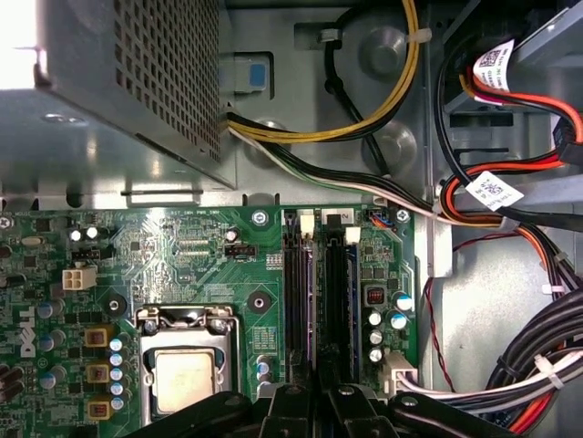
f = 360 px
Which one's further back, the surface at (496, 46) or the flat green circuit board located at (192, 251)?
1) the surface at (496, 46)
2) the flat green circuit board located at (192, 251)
2) the flat green circuit board located at (192, 251)
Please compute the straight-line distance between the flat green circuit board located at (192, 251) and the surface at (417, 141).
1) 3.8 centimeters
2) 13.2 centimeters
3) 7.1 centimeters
2) 13.2 centimeters
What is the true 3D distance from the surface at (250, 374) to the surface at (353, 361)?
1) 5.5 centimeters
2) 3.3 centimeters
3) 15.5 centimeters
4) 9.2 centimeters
1) 5.5 centimeters
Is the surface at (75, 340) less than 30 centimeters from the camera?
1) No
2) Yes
2) Yes
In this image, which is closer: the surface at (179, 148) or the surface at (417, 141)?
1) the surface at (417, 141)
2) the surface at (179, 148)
2) the surface at (179, 148)
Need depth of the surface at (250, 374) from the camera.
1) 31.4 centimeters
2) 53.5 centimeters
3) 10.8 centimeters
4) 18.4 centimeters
4) 18.4 centimeters
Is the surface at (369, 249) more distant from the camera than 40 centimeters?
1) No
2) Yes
1) No
